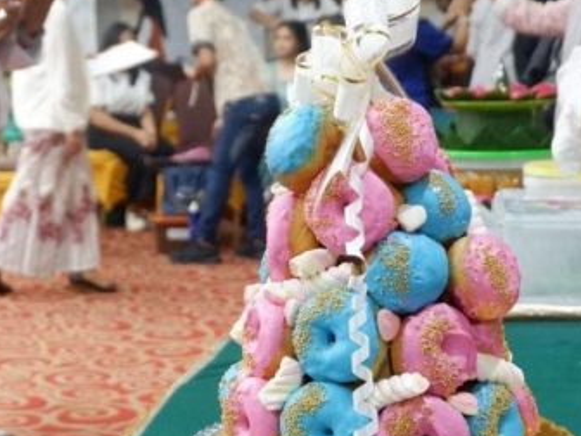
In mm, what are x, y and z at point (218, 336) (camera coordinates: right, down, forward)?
(-254, 417, 4684)

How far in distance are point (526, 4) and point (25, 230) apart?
2237mm

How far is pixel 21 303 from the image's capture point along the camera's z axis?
524 centimetres

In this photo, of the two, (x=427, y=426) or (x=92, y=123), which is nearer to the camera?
(x=427, y=426)

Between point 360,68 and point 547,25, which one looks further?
point 547,25

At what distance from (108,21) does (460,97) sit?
5.35m

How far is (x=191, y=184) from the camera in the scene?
6.59m

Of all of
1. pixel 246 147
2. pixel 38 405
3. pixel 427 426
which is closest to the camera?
pixel 427 426

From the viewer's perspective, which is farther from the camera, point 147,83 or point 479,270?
point 147,83

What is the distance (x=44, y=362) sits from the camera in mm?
4247

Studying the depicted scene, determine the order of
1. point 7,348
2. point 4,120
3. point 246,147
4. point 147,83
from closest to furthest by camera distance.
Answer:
point 4,120 < point 7,348 < point 246,147 < point 147,83

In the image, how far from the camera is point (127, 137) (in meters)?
7.22

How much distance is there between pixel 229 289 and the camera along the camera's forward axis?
5555mm

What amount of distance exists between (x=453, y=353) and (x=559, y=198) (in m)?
1.15

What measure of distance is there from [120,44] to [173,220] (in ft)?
4.25

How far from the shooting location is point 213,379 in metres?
1.55

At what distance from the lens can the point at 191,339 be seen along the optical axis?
4577 millimetres

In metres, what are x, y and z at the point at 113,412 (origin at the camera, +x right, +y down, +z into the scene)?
(-0.49, 0.53, 3.64)

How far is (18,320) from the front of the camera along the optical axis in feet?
16.1

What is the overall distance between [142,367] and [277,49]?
108 inches

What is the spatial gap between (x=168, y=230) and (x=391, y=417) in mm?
5775

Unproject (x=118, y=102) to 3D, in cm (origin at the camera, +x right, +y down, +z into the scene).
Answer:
(-97, -65, 744)

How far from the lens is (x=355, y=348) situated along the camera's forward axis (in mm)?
887
